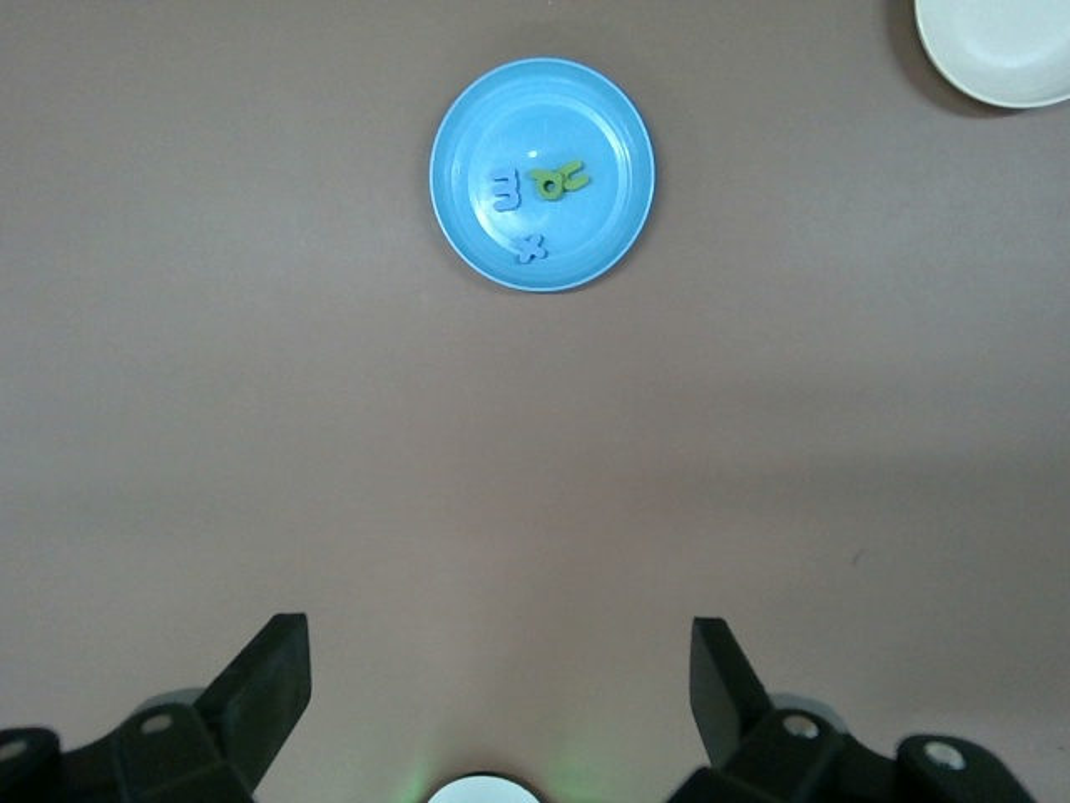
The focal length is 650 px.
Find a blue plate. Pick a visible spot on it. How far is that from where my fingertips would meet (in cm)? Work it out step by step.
Where the fingertips would meet: at (499, 653), depth ≈ 16.4 cm
Blue plate: at (540, 154), depth ≈ 58.4 cm
Forward = object depth − fingertip depth = 58.4 − 16.4 = 42.0 cm
Right of the fingertips ≈ 1.1 cm
Down from the fingertips ≈ -29.2 cm
Straight-line distance = √(forward² + right² + down²) = √(42.0² + 1.1² + (-29.2)²) = 51.2 cm
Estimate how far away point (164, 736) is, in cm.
10.1
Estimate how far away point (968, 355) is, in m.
0.612
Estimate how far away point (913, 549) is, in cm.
64.3
